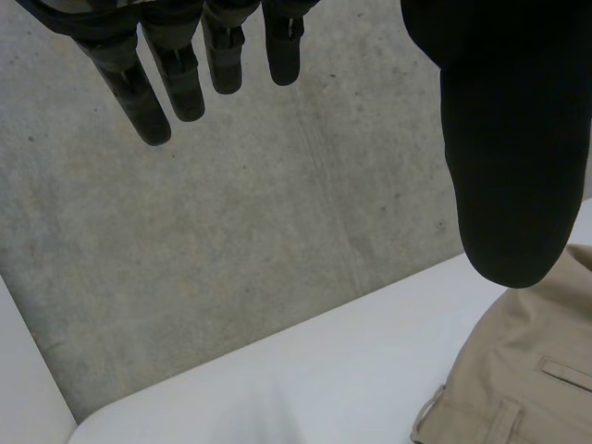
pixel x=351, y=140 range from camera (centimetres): 69.8
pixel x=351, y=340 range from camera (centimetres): 60.3
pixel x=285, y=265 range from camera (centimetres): 69.7
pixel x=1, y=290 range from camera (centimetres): 57.1
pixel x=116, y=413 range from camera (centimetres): 62.0
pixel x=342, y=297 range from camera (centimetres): 73.0
